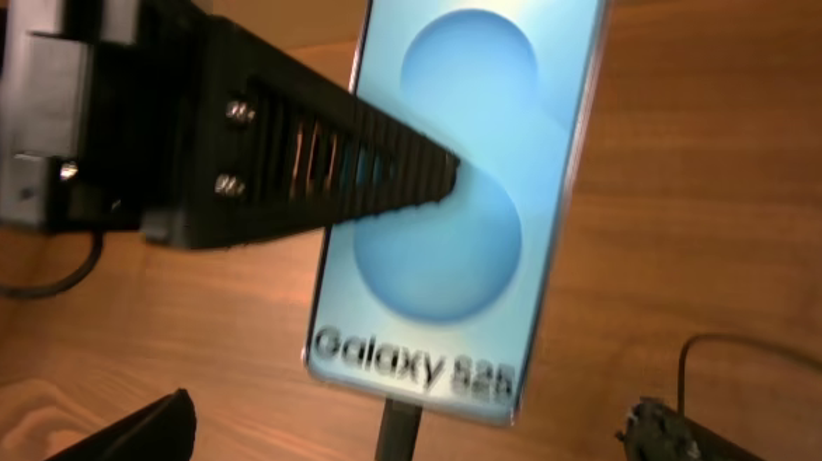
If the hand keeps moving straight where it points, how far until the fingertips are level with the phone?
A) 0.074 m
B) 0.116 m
A
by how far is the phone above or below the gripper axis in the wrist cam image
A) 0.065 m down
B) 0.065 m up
B
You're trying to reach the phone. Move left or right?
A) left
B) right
B
